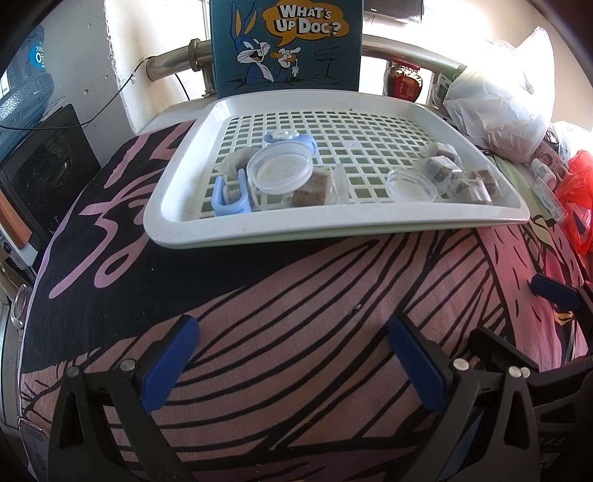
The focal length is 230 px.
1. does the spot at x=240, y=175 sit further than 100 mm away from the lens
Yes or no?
yes
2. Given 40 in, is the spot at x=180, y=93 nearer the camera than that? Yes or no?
yes
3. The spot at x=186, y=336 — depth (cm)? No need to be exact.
10
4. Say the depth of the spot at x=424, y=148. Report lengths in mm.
200
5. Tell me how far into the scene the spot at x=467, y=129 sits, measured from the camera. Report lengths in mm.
265
